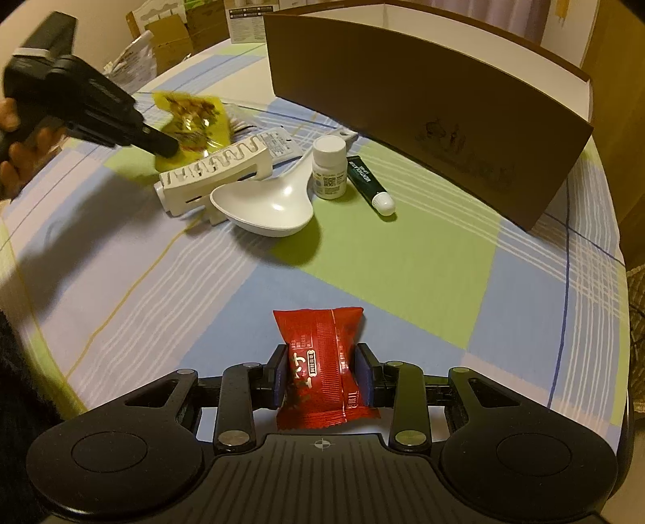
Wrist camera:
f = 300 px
i wonder if the small white bottle located at (330, 150) is wider than 0.01 m
Write 1 for yes and 0 for no.
1
Quick check: how far is the green Mentholatum tube located at (359, 173) from the small white bottle located at (330, 150) in m?
about 0.042 m
Which object has the greater depth, the red snack packet or the brown container located at (469, 99)?
the brown container
Work out whether the small white bottle located at (330, 150) or the green Mentholatum tube is the more distant one.
the green Mentholatum tube
